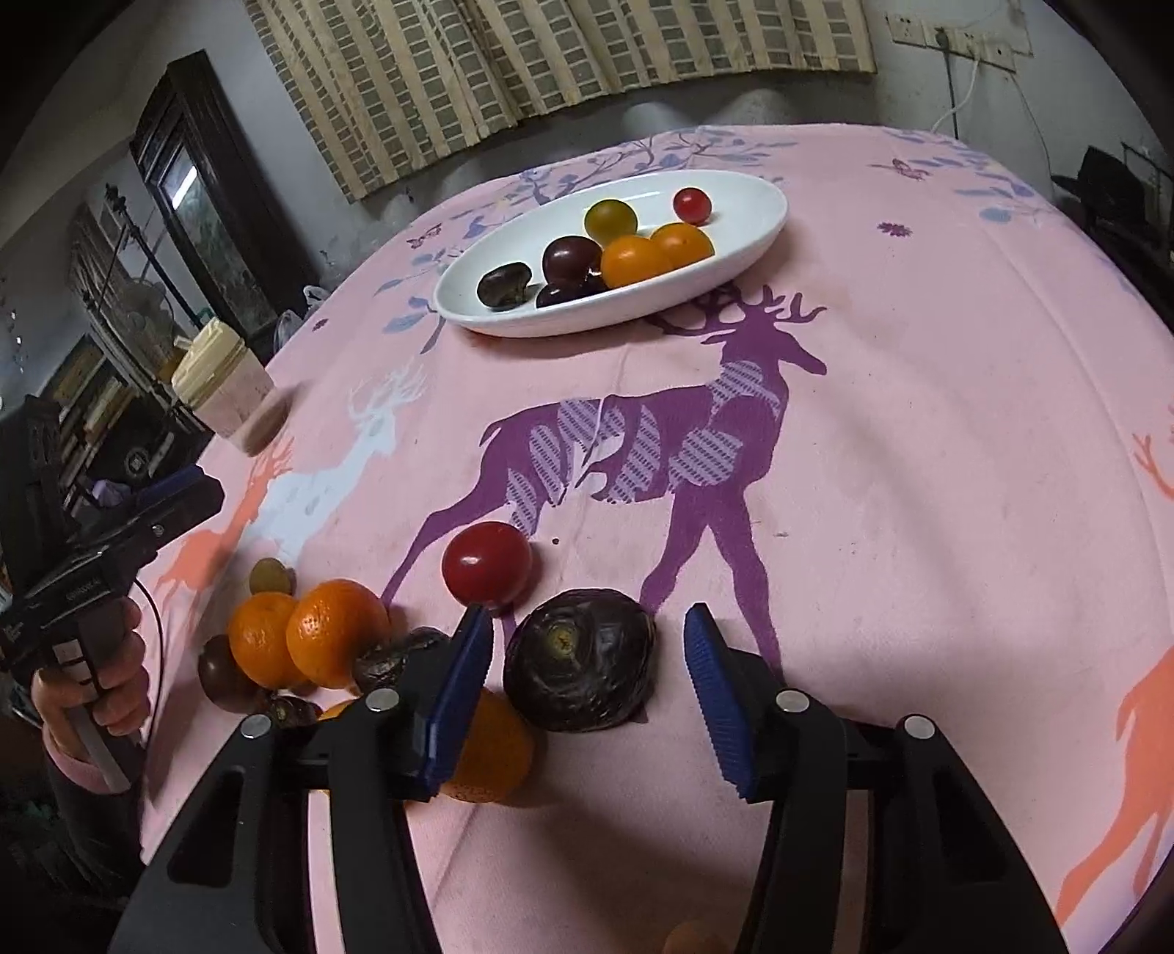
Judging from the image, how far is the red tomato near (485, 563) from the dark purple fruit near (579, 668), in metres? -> 0.050 metres
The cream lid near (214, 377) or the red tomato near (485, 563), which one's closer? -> the red tomato
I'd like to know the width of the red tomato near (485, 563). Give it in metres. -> 0.033 metres
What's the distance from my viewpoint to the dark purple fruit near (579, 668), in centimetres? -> 11.4 centimetres
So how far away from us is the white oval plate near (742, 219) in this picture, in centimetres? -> 26.2 centimetres
